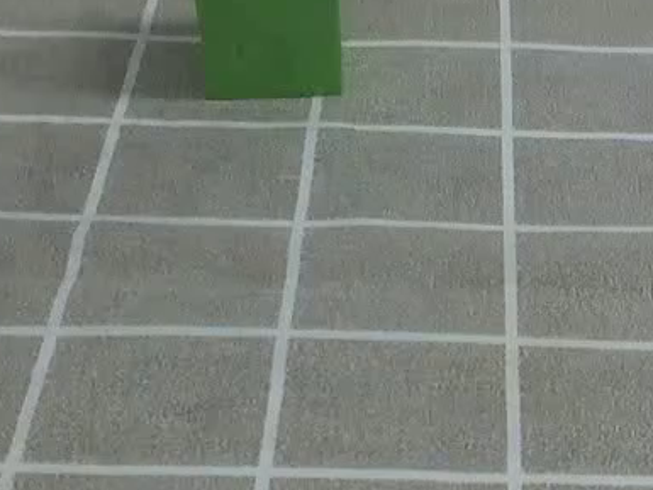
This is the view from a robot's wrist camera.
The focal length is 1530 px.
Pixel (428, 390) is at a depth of 31 centimetres.
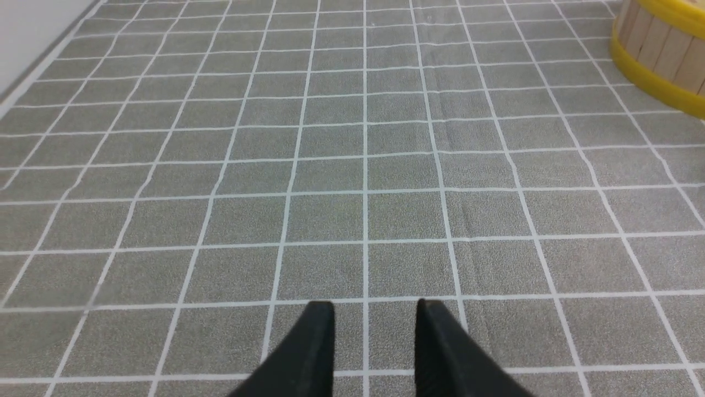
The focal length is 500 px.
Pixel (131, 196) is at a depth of 33 centimetres.
